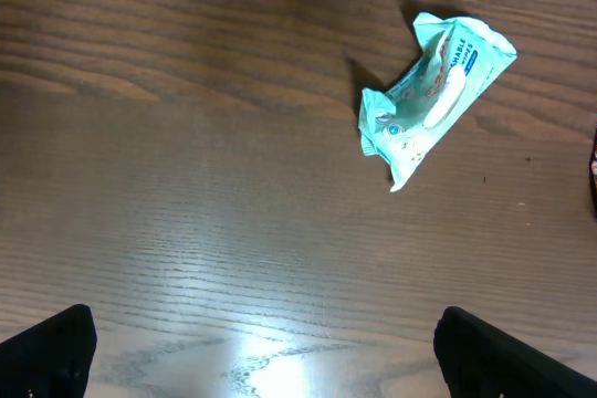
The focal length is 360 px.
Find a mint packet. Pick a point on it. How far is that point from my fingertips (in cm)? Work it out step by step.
Where the fingertips would meet: pixel (259, 327), depth ≈ 9.5 cm
Mint packet: pixel (408, 116), depth ≈ 23.9 cm
Forward = object depth - fingertip depth = 23.9 - 9.5 = 14.4 cm
Right of the fingertips ≈ 9.8 cm
Down from the fingertips ≈ -8.9 cm
Straight-line distance = sqrt(forward^2 + right^2 + down^2) = sqrt(14.4^2 + 9.8^2 + (-8.9)^2) = 19.6 cm
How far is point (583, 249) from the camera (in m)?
0.293
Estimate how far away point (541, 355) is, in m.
0.067
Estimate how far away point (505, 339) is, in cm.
7.3
